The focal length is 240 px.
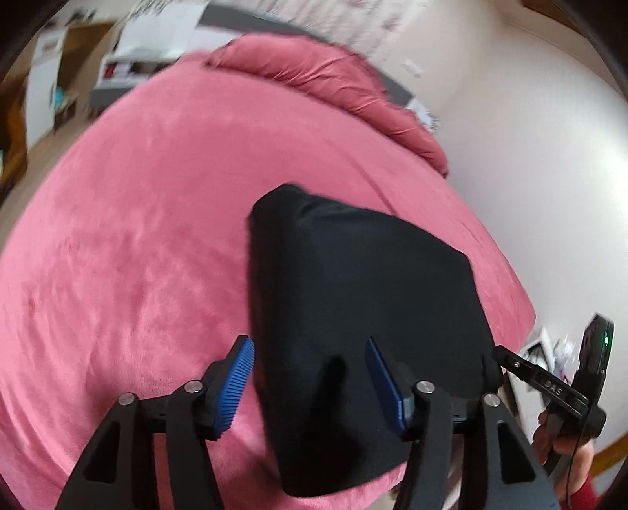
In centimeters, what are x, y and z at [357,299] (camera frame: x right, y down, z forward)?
(3.7, 2.0, 18.0)

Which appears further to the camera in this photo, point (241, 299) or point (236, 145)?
point (236, 145)

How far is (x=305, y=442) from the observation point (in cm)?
10.9

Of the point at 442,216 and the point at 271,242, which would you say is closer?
the point at 271,242

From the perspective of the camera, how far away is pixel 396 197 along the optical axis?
48.7cm

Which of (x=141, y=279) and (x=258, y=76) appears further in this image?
(x=258, y=76)

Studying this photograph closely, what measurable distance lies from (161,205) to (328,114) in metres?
0.822

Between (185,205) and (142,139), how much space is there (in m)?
0.172

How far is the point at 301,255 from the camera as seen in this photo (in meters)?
0.176

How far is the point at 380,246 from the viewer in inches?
8.86

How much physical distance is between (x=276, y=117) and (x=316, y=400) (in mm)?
560

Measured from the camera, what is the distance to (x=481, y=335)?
23.7 centimetres

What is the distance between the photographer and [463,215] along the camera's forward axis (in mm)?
876

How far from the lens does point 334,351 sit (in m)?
0.146

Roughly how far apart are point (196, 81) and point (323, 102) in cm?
64.3

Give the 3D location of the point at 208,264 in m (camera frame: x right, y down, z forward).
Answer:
(-0.080, -0.007, 0.181)

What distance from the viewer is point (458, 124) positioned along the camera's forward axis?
68.01 inches

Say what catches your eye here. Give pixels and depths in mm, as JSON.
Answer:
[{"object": "pink plush bed cover", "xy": [137, 235], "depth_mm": 168}]
